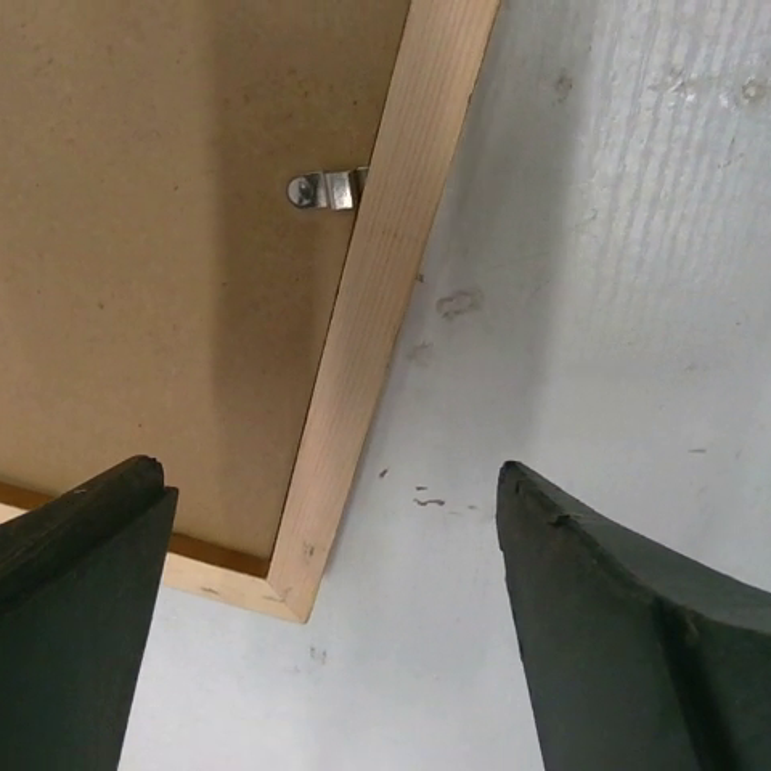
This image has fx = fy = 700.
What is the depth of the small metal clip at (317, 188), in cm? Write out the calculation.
Actual size ≈ 1.6 cm
Edges: (288, 188), (362, 188)
Size in pixels = 362 - 288 = 74 px
Depth = focal length * actual size / size in pixels = 700 * 1.6 / 74 = 15.1 cm
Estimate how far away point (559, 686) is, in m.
0.100
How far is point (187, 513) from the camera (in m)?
0.202
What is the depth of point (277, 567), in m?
0.199
